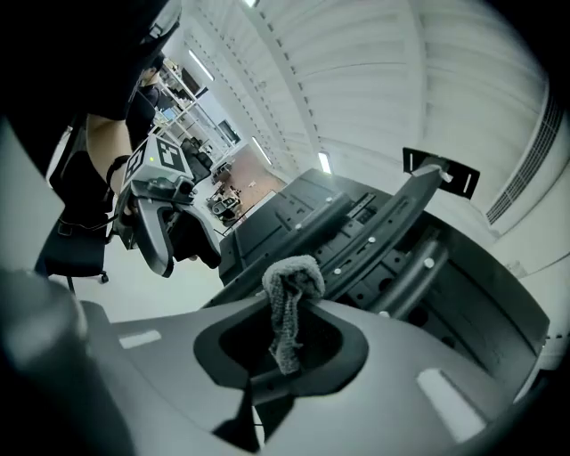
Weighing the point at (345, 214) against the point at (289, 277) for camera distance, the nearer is the point at (289, 277).
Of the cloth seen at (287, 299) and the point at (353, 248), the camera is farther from the point at (353, 248).
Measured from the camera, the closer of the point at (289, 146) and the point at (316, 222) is the point at (316, 222).
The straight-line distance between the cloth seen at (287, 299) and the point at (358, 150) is 230.5 centimeters.
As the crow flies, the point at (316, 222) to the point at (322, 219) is 1.5 centimeters.
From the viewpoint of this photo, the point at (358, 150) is 171.2 centimeters away.
